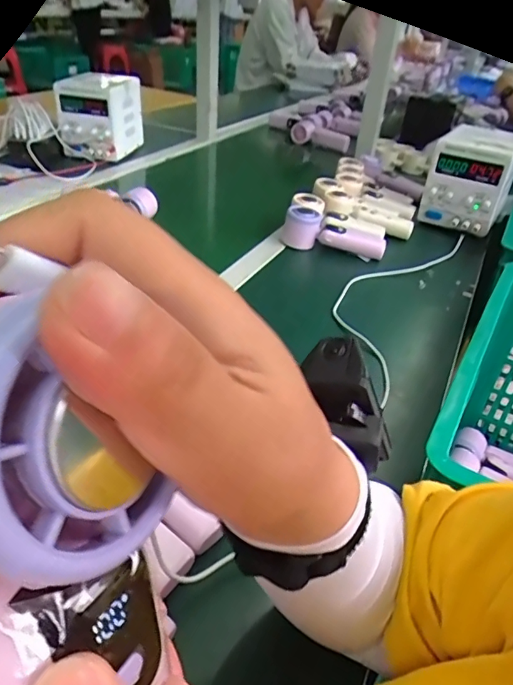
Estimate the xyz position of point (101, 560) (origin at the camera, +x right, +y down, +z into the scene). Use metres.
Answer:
(-0.030, 0.041, 0.093)

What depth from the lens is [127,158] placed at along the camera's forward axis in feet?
3.890

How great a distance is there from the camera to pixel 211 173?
1462 mm

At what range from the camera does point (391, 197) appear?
3.136 feet

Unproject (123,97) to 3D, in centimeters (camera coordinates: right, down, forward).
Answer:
(-30.5, -56.1, 112.2)

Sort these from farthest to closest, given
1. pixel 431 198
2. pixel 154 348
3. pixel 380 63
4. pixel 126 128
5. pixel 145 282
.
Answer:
pixel 380 63, pixel 126 128, pixel 431 198, pixel 145 282, pixel 154 348

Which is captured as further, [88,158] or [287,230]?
[88,158]

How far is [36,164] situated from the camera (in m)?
1.007

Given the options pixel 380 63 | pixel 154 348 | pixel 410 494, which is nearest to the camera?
pixel 154 348

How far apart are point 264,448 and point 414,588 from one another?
19.1cm

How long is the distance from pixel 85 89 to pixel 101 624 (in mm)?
1169

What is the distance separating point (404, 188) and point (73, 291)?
3.557ft

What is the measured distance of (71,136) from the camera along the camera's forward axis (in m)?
1.091

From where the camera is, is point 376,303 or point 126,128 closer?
point 376,303

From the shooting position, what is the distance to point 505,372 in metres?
0.802

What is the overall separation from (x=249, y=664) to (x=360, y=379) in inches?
8.43

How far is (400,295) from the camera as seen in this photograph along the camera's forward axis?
0.729 meters

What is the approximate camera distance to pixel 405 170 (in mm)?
1283

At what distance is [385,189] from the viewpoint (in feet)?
3.255

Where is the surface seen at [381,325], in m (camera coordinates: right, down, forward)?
(0.186, -0.026, 0.727)

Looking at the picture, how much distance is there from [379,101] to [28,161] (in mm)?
857

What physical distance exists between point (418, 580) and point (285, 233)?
655 millimetres

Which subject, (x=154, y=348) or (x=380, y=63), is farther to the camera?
(x=380, y=63)
